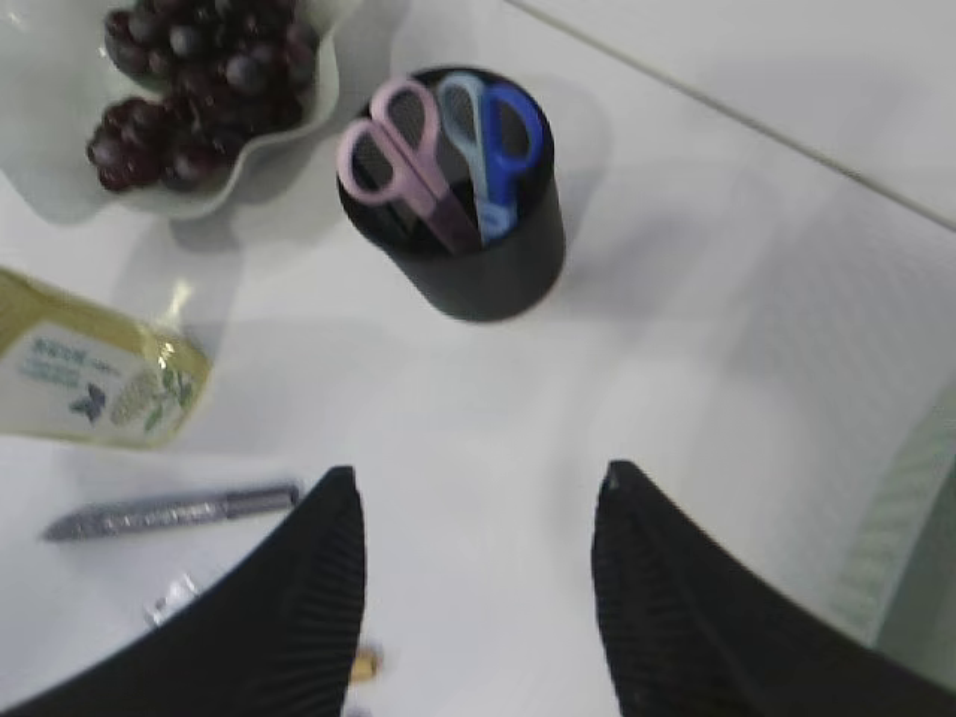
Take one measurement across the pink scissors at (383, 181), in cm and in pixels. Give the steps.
Physical span: about 3.5 cm
Opposite edges: (349, 192), (437, 164)
Span in pixels = sqrt((437 - 349)^2 + (192 - 164)^2) = 92 px
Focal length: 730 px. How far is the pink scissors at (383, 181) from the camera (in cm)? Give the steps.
Distance = focal length * physical span / span in pixels = 730 * 3.5 / 92 = 27.8 cm
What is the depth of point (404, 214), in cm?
30.5
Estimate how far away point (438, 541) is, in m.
0.34
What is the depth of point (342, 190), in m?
0.29
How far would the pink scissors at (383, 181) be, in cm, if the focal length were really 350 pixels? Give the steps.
Distance = focal length * physical span / span in pixels = 350 * 3.5 / 92 = 13.3 cm
